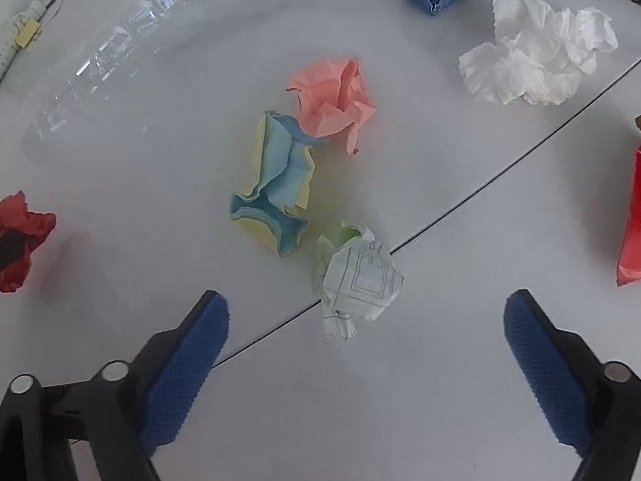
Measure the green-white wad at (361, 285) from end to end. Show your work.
True size ~ 3.0 cm
Edges: (358, 230), (363, 321)
Size in the image = sqrt((363 - 358)**2 + (321 - 230)**2) = 91 px
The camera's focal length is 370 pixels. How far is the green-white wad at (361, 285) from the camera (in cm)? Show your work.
Depth = focal length * true size / size in the image = 370 * 3.0 / 91 = 12.2 cm
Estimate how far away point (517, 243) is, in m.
0.141
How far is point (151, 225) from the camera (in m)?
0.182
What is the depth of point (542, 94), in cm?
14.7
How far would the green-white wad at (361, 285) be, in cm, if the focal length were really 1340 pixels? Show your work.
Depth = focal length * true size / size in the image = 1340 * 3.0 / 91 = 44.2 cm
